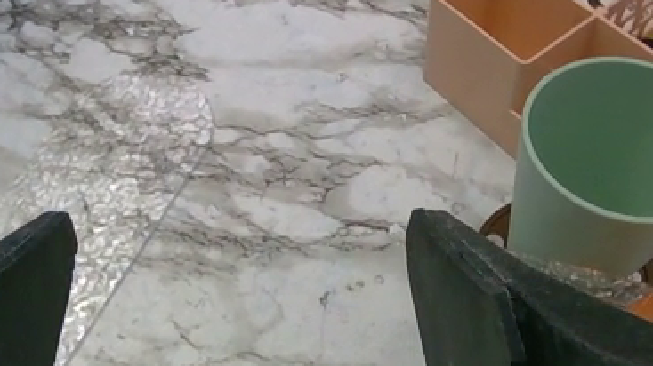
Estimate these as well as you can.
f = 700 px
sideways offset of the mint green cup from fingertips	Right by 18.9 centimetres
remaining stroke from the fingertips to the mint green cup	13.6 centimetres
